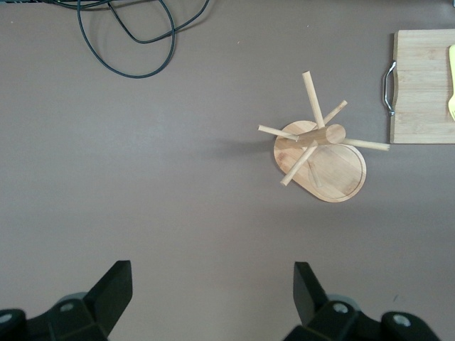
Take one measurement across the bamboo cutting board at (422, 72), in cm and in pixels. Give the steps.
Physical size ≈ 23.8 cm
Edges: (422, 30), (422, 143)
Apparent size = 143 − 30 = 113 px
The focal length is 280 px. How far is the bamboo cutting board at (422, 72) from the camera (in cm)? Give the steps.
Depth = focal length × physical size / apparent size = 280 × 23.8 / 113 = 59.0 cm
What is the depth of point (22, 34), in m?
0.63
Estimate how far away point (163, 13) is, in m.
0.61
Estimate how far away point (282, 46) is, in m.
0.61
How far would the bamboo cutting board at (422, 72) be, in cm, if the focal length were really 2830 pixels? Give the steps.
Depth = focal length × physical size / apparent size = 2830 × 23.8 / 113 = 596.1 cm
